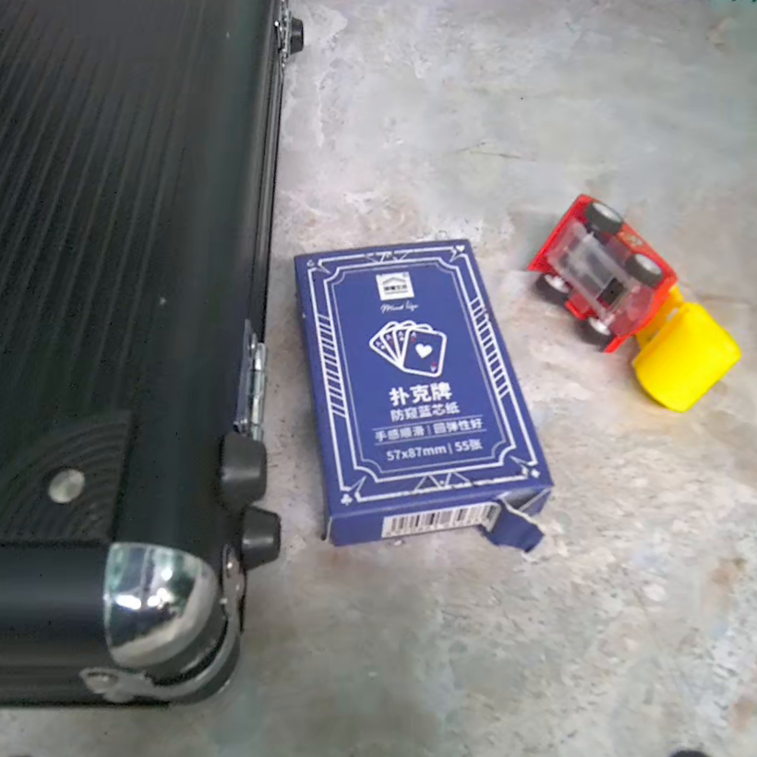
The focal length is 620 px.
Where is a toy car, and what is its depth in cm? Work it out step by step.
Pixel: (599, 266)
Opposite edges: (556, 228), (710, 388)
Size in pixels = √((710 - 556)² + (388 - 228)²) = 222 px
Physical size ≈ 6.8 cm
Distance from the camera = focal length × physical size / size in pixels = 620 × 6.8 / 222 = 19.0 cm
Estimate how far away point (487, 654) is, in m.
0.16
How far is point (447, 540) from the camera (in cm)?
17.4
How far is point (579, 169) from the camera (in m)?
0.26
